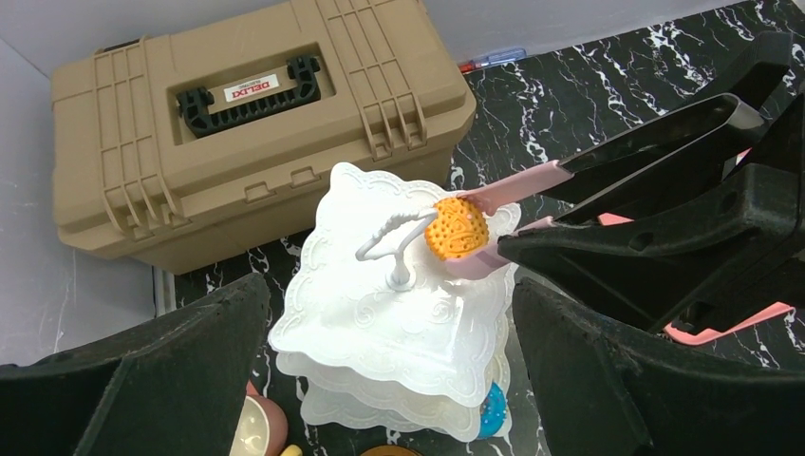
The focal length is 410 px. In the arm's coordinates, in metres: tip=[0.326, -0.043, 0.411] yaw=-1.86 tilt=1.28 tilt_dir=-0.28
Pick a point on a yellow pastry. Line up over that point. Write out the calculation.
Yellow pastry: at (456, 228)
Where the gripper would land: (398, 339)
Offset right in the picture ≈ 0.039 m
Offset up in the picture ≈ 0.068 m
Picture right, in the arm's axes = (cos(yaw), sin(yaw)) = (cos(-1.86), sin(-1.86)) = (-0.285, -0.958)
Picture up, in the arm's axes = (-sin(yaw), cos(yaw)) = (0.958, -0.285)
Move = offset right × picture right + offset up × picture up = 0.039 × (-0.285, -0.958) + 0.068 × (0.958, -0.285) = (0.054, -0.057) m
Goal = tip + move = (0.326, -0.043) + (0.054, -0.057) = (0.380, -0.100) m
Distance to move = √(0.054² + (-0.057)²) = 0.079 m
Lined up already (within 0.02 m)? 0.079 ≥ 0.02, so no
